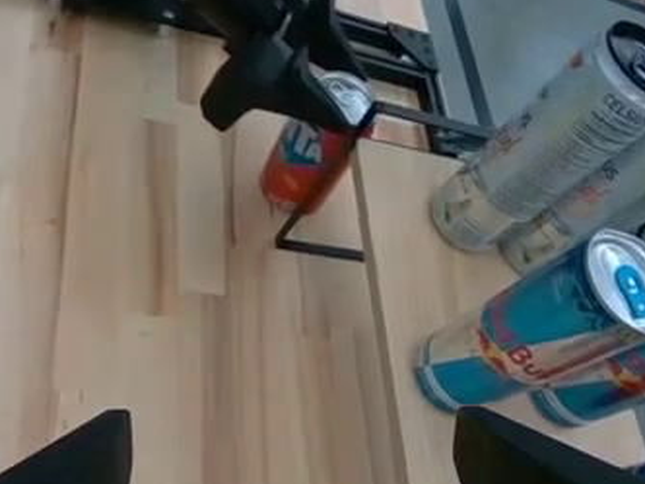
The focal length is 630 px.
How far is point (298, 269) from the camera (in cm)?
57.3
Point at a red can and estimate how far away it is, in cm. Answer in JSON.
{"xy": [309, 160], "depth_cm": 51.0}
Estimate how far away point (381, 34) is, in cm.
73.5
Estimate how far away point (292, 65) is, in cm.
42.2
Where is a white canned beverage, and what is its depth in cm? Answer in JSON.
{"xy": [620, 86], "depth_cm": 31.7}
